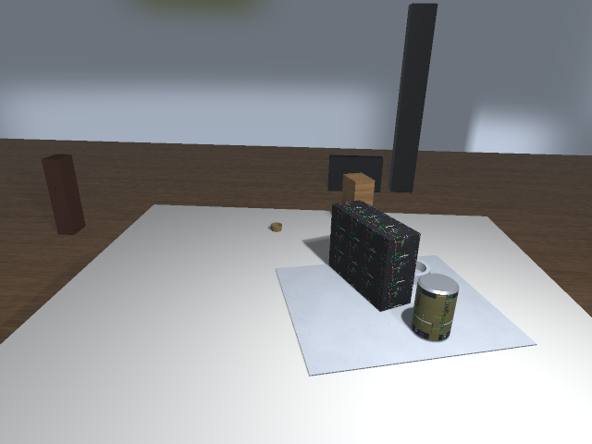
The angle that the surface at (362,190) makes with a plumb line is 0 deg.
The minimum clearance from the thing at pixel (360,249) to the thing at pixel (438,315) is 5.3 cm.
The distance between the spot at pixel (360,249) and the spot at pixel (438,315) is 21.9 cm.
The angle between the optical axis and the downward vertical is 67 deg.
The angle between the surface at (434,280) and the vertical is 90 deg.
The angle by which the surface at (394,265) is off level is 90 deg.
